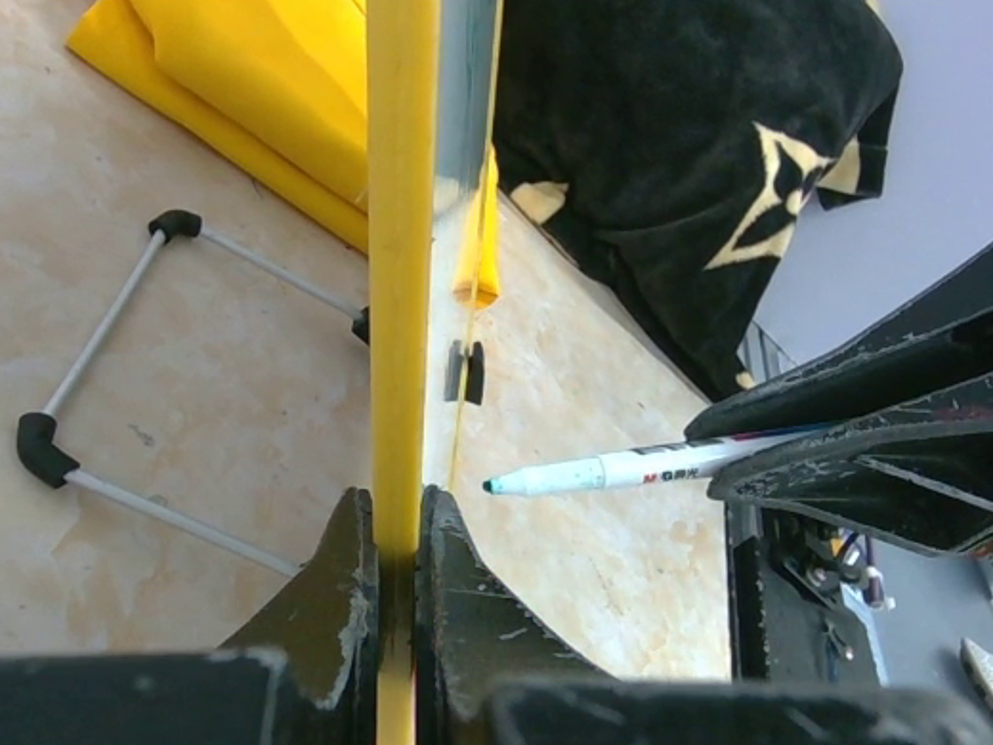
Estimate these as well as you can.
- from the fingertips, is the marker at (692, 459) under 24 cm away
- yep
